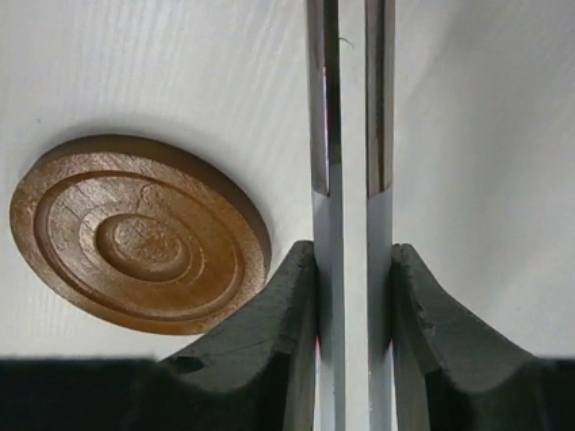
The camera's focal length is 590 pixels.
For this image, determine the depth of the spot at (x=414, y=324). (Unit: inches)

4 inches.

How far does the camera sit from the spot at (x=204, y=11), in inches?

8 inches.

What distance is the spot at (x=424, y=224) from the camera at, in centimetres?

24 centimetres.

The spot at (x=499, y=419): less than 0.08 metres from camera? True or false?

True.

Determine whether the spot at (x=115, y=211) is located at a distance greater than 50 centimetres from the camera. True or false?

False.

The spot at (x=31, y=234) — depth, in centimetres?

26 centimetres.

